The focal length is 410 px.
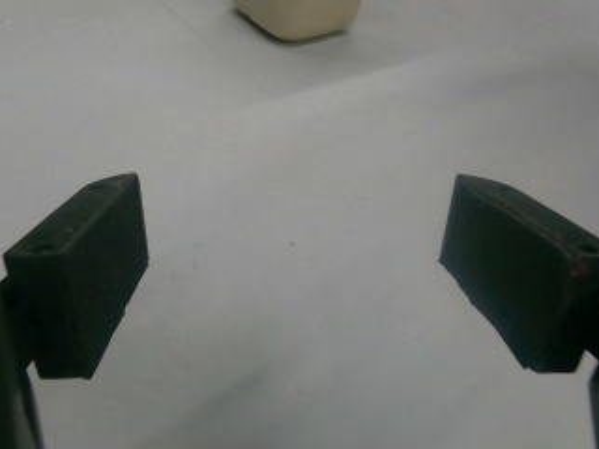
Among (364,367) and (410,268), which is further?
(410,268)

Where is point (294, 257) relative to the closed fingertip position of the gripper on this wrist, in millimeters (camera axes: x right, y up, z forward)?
(0, -18, 65)

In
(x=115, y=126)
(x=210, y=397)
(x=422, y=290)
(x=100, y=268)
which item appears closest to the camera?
(x=100, y=268)

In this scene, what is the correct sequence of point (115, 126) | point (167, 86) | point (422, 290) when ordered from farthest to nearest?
point (167, 86) → point (115, 126) → point (422, 290)

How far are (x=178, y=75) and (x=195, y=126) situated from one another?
0.052m

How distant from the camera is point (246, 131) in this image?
0.222m

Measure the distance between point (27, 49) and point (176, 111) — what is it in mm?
109

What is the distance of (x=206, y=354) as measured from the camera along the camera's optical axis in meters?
0.139

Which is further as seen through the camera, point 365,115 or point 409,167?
point 365,115

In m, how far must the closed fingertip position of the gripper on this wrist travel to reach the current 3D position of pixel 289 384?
0.066

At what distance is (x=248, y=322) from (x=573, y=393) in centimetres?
12.4

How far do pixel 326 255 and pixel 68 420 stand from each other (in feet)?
0.361

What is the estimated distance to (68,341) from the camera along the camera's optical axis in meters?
0.070

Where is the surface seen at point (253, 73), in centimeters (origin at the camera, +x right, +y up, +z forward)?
(-3.0, 9.8, 26.2)

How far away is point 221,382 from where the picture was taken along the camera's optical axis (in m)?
0.134

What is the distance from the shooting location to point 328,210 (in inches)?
7.65

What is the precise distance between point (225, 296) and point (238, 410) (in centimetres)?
4.2

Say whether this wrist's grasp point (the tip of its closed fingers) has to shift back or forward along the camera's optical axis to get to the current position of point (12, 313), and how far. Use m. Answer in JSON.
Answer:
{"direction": "back", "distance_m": 0.042}

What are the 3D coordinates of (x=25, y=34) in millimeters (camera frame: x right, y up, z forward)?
(-176, 122, 248)

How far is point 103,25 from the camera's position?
271 mm

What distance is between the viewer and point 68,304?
69 mm

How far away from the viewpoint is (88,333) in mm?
74

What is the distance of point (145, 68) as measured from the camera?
245 millimetres

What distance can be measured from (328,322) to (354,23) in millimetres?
276

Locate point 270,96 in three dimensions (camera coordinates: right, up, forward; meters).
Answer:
(-0.018, 0.078, 0.248)

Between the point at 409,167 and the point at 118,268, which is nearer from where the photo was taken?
the point at 118,268

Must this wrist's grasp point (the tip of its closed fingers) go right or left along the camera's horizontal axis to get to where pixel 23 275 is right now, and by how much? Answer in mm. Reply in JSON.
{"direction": "left", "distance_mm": 46}
